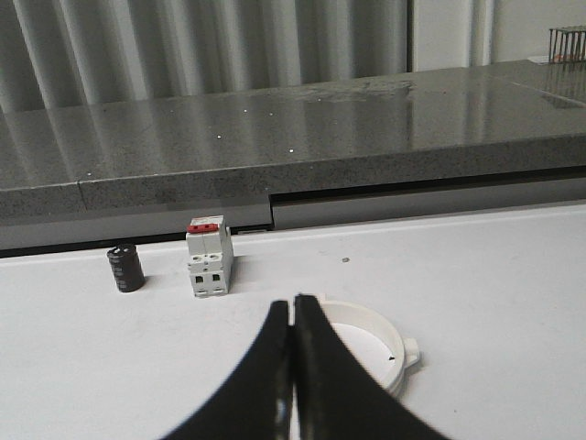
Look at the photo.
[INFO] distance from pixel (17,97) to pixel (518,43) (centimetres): 120.0
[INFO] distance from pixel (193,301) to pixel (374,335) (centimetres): 19.0
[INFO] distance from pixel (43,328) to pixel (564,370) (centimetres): 46.7
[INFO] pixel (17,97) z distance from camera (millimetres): 1103
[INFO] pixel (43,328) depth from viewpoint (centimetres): 45.5
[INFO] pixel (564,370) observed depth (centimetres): 34.1
